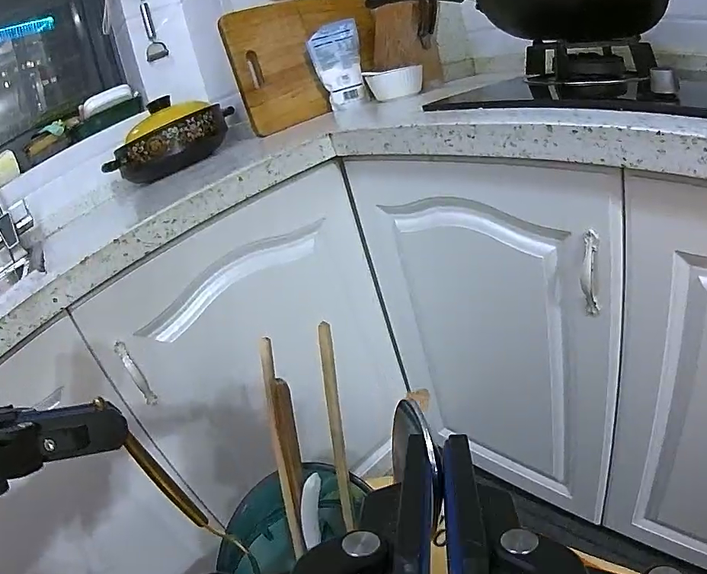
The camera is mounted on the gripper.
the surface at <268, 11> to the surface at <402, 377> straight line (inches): 32.7
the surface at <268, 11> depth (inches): 34.1
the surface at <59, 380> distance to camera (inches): 20.6
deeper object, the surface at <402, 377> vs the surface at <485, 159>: surface at <402, 377>
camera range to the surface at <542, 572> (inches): 2.5
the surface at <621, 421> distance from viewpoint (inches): 21.8
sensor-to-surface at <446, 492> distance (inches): 3.7
